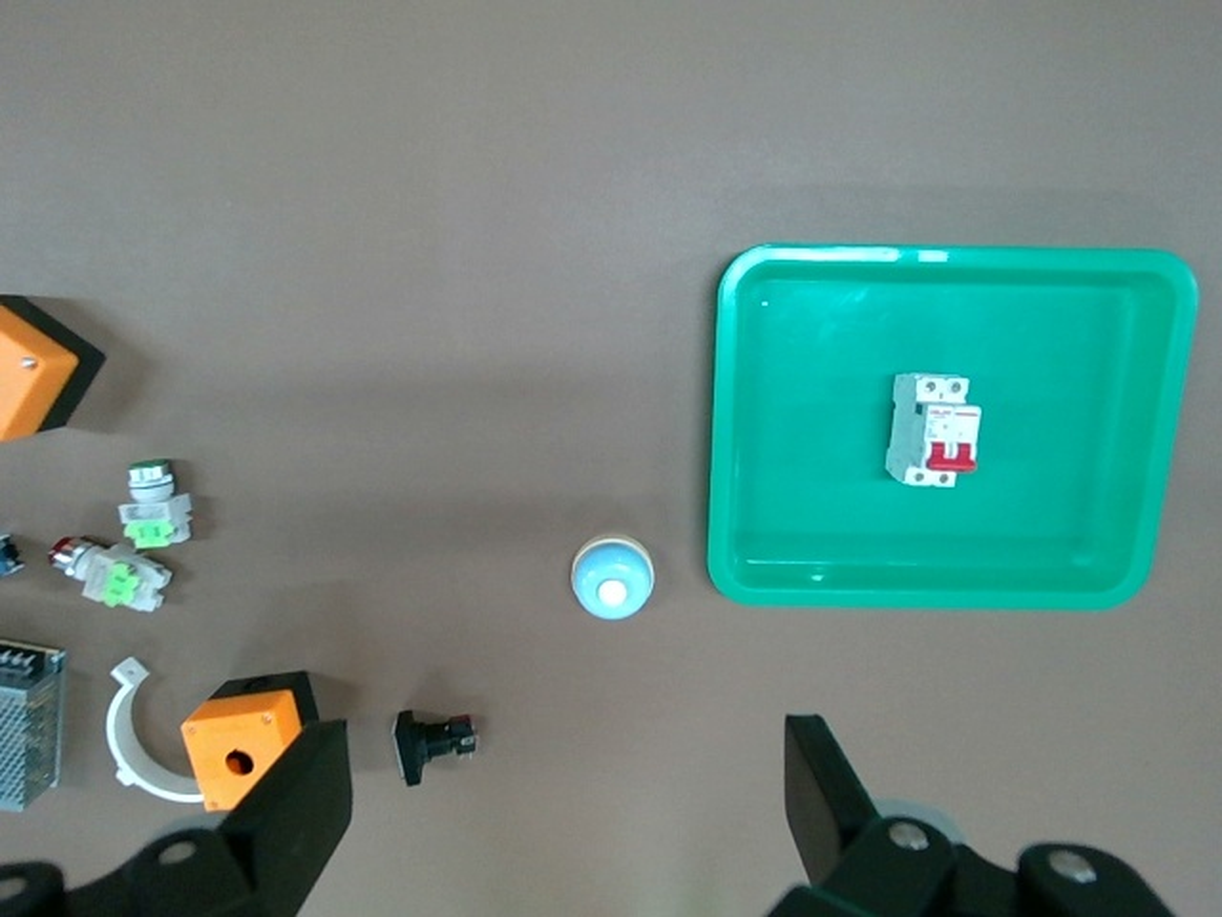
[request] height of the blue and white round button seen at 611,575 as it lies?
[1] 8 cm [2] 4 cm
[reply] [2]
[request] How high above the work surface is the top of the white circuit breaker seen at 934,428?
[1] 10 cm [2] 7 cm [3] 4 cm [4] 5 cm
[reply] [2]
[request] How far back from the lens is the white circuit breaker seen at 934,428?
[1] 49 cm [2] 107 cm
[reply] [1]
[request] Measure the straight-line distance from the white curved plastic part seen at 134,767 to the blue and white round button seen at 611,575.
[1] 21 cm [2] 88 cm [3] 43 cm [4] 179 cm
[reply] [3]
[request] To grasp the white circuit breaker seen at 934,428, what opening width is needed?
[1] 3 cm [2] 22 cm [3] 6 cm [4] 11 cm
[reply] [3]
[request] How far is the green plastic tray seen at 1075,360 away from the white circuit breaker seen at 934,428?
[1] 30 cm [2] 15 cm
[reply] [2]
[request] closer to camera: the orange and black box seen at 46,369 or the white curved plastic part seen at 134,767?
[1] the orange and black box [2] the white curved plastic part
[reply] [1]
